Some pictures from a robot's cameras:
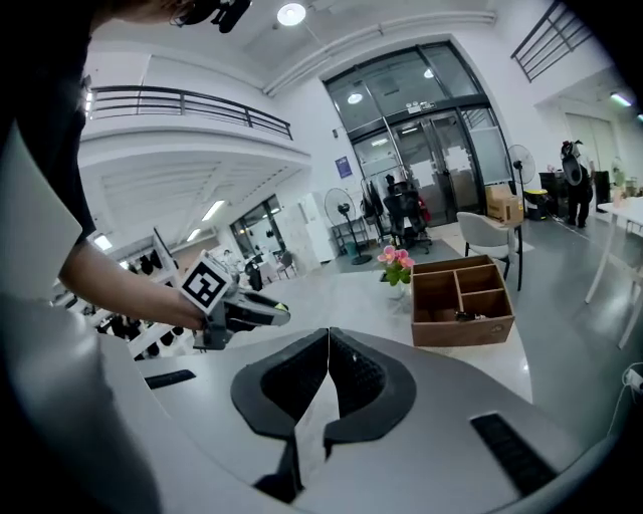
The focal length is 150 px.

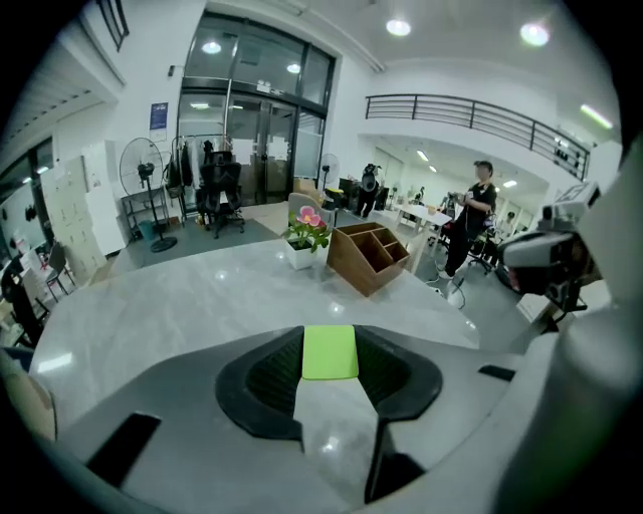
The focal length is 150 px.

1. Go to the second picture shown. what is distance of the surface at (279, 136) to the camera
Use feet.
9.8
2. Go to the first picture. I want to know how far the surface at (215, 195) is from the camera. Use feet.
10.3
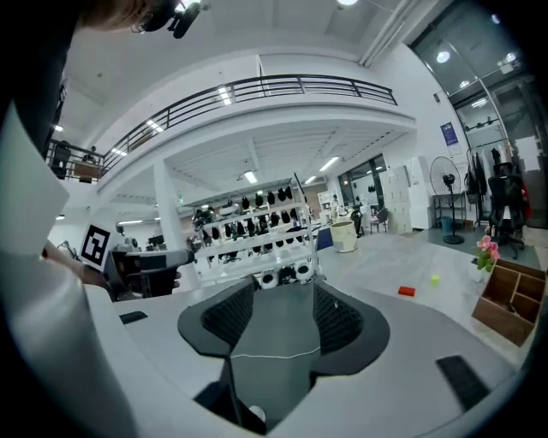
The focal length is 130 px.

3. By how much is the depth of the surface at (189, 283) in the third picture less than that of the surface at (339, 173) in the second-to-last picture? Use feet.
8.7
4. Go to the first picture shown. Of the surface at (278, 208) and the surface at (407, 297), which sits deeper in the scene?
surface at (278, 208)
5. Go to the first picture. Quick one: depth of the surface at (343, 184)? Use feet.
10.9
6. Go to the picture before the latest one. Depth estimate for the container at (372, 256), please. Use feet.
1.4
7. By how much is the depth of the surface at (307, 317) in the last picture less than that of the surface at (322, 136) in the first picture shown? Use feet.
6.5
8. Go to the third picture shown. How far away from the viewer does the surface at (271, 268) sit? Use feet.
6.1
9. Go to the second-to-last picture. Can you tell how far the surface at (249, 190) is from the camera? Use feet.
10.4
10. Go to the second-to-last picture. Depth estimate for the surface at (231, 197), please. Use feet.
6.0
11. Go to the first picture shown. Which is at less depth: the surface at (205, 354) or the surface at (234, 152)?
surface at (205, 354)
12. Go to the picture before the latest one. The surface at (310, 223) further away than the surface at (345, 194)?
nope
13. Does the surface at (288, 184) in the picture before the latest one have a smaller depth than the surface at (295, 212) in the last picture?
nope
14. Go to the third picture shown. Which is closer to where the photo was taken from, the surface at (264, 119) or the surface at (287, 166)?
surface at (264, 119)
